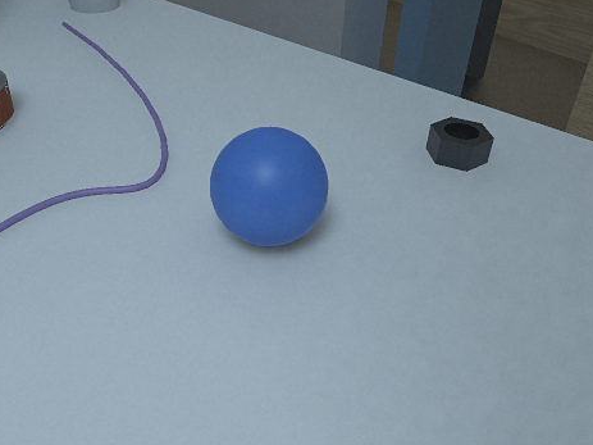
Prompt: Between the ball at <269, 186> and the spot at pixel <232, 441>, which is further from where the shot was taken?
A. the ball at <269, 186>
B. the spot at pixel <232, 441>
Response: A

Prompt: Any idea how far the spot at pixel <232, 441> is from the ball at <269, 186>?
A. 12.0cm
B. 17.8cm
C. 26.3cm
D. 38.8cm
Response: A

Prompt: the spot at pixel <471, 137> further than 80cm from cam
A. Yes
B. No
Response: B

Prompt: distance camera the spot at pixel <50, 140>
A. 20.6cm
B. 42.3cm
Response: B

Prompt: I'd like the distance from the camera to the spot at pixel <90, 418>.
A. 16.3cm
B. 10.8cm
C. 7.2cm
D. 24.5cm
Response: D

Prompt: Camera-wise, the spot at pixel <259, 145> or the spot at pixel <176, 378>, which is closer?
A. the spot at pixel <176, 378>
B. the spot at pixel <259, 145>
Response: A

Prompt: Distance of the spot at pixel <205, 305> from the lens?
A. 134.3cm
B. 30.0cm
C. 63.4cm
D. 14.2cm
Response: B

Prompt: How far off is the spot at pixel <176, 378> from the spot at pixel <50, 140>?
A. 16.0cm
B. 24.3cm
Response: B

